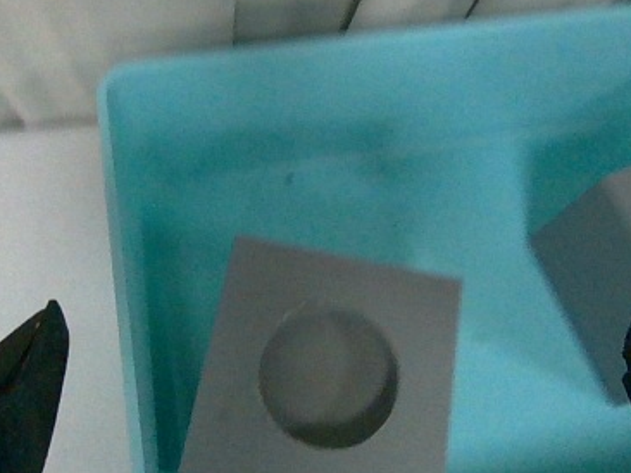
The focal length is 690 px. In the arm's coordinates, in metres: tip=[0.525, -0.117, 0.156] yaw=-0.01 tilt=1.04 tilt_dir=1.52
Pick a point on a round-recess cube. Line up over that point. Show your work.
Round-recess cube: pixel (243, 439)
Where the gripper would land: (258, 452)
Error right in the image ≈ -0.005 m
Error up in the image ≈ 0.004 m
Image right, in the arm's axes = (cos(yaw), sin(yaw)) = (cos(-0.01), sin(-0.01)) = (1.000, -0.010)
Image up, in the arm's axes = (-sin(yaw), cos(yaw)) = (0.010, 1.000)
Move = error right × image right + error up × image up = -0.005 × (1.000, -0.010) + 0.004 × (0.010, 1.000) = (-0.005, 0.004) m
New position = tip + move = (0.525, -0.117) + (-0.005, 0.004) = (0.520, -0.113) m
Distance to move = √((-0.005)² + 0.004²) = 0.006 m
Lined up already (within 0.02 m)? 0.006 < 0.02, so yes
